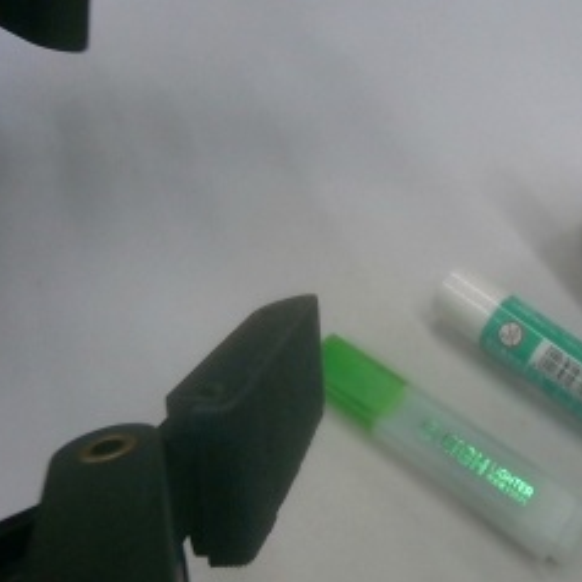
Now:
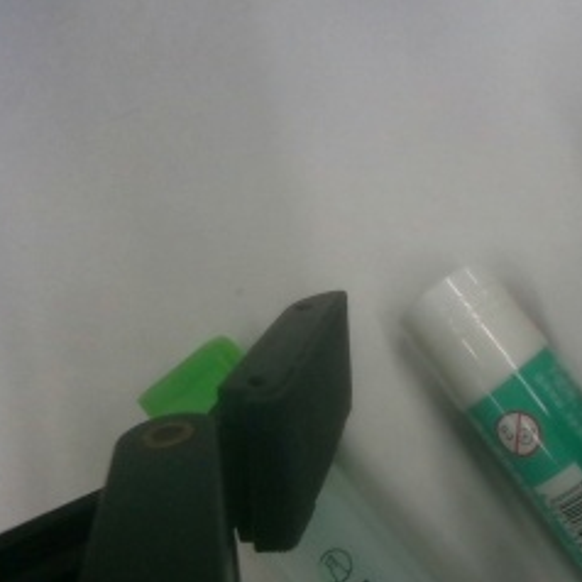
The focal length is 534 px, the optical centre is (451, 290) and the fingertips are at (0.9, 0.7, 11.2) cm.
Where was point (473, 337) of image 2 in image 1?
[472, 295]
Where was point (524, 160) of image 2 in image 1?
[476, 225]
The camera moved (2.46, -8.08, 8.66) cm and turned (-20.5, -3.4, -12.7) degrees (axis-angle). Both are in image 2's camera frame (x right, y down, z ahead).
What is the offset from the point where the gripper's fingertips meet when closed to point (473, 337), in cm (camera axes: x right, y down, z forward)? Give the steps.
In image 1: (472, 295)
Lens distortion: small
Without the rotation = (472, 295) rotated by (20.5, 3.4, 12.7) degrees = (527, 106)
Shift in y = 106 - 337 = -231 px
Pixels from centre = 106 - 290 = -184 px
Depth = (focal length * move down - pixels from centre * move ahead) / shift = (534 * (-8.08) - (-184) * 8.66) / (-231) = (-4314.72 - (-1593.44)) / (-231) = -2721.28 / (-231) = 11.8 cm
Right of the camera = (x - centre x) * depth / focal length = (473 - 451) * 11.8 / 534 = 0.5 cm
Down from the camera = (y - centre y) * depth / focal length = (337 - 290) * 11.8 / 534 = 1.0 cm
From the fingertips = (right, down, depth) - fingertips = (0.5, 1.0, 11.8) - (0.9, 0.7, 11.2) = (-0.4, 0.3, 0.6) cm
Between the fingers? yes
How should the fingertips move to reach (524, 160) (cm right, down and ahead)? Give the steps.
In image 1: (476, 225)
Lens distortion: small
Without the rotation = (476, 225) rotated by (20.5, 3.4, 12.7) degrees = (551, 26)
Shift in y = 26 - 160 = -134 px
Pixels from centre = 26 - 290 = -264 px
Depth = (focal length * move down - pixels from centre * move ahead) / shift = (534 * (-8.08) - (-264) * 8.66) / (-134) = (-4314.72 - (-2286.24)) / (-134) = -2028.48 / (-134) = 15.1 cm
Right of the camera = (x - centre x) * depth / focal length = (524 - 451) * 15.1 / 534 = 2.1 cm
Down from the camera = (y - centre y) * depth / focal length = (160 - 290) * 15.1 / 534 = -3.7 cm
From the fingertips = (right, down, depth) - fingertips = (2.1, -3.7, 15.1) - (0.9, 0.7, 11.2) = (1.2, -4.4, 3.9) cm
Between the fingers? no
